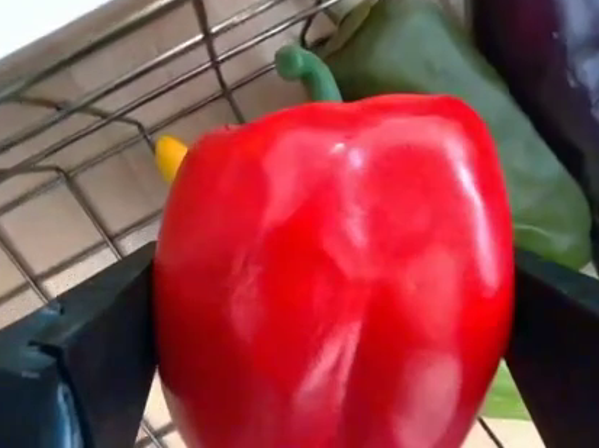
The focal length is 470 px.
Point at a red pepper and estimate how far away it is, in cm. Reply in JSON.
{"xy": [337, 274], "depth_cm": 7.1}
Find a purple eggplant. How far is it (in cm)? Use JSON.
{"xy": [598, 86], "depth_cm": 12.9}
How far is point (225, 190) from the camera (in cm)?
7.7
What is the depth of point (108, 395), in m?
0.07
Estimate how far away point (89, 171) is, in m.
0.15
